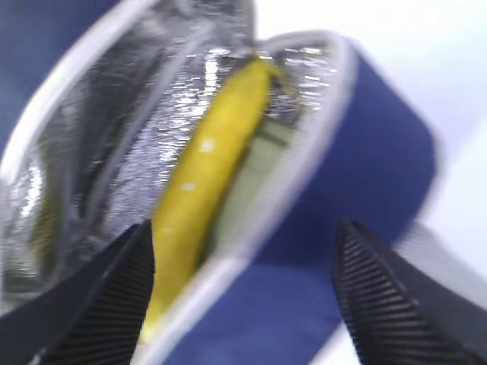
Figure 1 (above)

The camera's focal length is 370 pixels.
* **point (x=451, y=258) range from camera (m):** 0.25
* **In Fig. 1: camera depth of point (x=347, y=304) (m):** 0.11
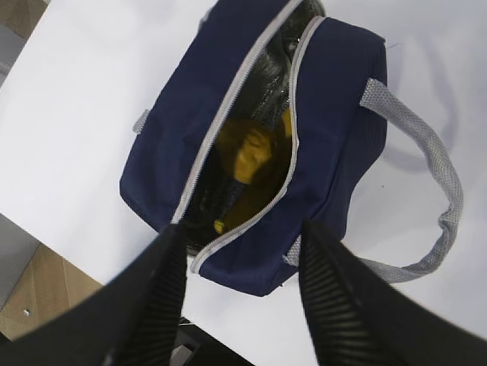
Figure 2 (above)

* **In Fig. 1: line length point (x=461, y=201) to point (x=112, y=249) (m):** 0.24
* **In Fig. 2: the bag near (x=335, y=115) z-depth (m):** 0.24
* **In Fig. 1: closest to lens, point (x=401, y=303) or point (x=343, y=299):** point (x=401, y=303)
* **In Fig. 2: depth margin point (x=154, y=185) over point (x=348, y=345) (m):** 0.20
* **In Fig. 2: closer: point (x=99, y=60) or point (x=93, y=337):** point (x=93, y=337)
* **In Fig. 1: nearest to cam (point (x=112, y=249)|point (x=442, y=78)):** point (x=112, y=249)
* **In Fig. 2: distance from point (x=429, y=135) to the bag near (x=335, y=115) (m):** 0.07
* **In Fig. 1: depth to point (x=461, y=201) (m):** 0.26
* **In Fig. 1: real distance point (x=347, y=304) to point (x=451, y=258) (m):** 0.18
